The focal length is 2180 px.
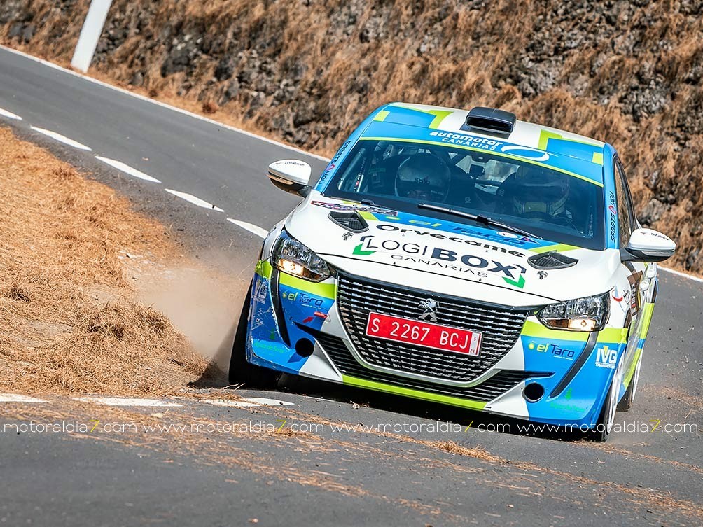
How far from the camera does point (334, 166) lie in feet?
47.3

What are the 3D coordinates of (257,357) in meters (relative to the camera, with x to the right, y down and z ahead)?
(-0.53, 0.53, 12.35)

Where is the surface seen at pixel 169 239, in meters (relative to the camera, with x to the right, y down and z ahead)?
(-1.89, -0.25, 22.60)

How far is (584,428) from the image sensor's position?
1248 cm

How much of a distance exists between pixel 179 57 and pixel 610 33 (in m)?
10.7

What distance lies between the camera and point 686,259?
34.0 m

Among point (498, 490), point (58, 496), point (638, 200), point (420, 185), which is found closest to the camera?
point (58, 496)

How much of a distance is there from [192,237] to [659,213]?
14.4 m

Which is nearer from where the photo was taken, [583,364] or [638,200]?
[583,364]

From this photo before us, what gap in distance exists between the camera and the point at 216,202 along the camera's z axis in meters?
26.4

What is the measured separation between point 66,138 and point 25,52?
70.9ft

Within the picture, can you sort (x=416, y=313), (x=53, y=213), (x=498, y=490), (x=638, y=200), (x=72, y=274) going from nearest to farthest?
(x=498, y=490)
(x=416, y=313)
(x=72, y=274)
(x=53, y=213)
(x=638, y=200)

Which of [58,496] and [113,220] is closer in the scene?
[58,496]

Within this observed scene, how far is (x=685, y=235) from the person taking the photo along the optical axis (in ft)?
114

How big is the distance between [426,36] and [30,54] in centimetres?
983

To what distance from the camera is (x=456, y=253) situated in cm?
1207

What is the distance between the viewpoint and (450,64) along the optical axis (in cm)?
4426

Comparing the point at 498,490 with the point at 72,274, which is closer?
the point at 498,490

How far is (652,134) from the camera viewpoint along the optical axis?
3820 centimetres

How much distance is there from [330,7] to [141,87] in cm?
464

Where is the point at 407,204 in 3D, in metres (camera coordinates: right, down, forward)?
(0.35, -0.37, 13.71)

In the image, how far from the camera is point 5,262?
17.2m

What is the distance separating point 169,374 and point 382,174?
1911 millimetres
